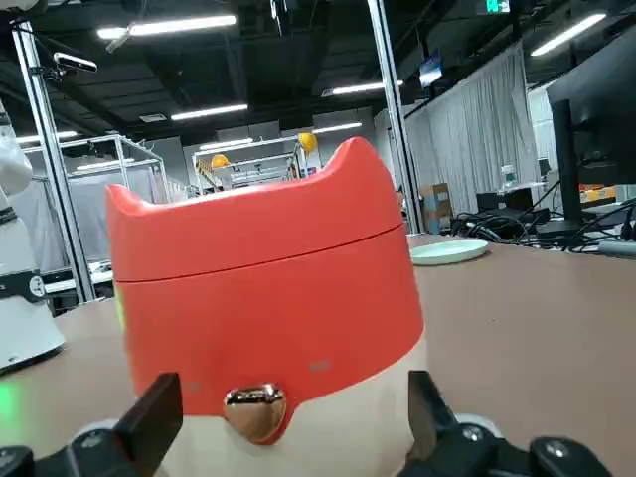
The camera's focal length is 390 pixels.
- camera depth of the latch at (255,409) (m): 0.156
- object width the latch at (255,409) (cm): 2.5
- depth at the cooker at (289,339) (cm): 16.0
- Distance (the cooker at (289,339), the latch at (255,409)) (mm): 31
